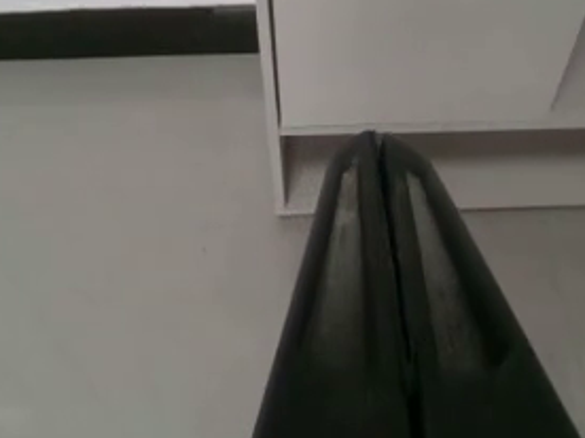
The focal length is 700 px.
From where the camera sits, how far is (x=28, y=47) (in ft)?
2.211

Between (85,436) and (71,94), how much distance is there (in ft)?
1.082

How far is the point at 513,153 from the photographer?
1.951 ft

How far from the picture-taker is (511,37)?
1.404 ft

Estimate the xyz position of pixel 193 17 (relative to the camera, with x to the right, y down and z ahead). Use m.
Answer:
(-0.094, -0.193, 0.656)

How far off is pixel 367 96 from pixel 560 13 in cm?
13.4

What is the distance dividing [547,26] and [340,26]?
131mm

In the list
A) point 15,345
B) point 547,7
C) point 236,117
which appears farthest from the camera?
point 236,117

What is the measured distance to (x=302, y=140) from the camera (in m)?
0.604

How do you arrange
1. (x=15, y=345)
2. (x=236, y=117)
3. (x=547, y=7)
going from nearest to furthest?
(x=547, y=7) → (x=15, y=345) → (x=236, y=117)

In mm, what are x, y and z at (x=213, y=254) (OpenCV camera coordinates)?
(-65, 29, 571)

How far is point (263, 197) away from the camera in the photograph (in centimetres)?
60.3

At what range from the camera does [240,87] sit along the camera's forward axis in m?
0.669

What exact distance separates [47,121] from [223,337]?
278 millimetres

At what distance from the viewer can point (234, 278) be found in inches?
22.06

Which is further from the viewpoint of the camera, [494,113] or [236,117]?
[236,117]

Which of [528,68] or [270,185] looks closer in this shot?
[528,68]

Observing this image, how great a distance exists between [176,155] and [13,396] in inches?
9.43

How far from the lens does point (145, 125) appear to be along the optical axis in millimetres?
644

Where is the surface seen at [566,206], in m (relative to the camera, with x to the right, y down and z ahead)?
(0.240, -0.011, 0.593)

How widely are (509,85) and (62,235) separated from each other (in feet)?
1.233

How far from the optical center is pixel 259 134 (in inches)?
25.22

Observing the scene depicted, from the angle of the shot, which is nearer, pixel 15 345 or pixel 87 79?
pixel 15 345
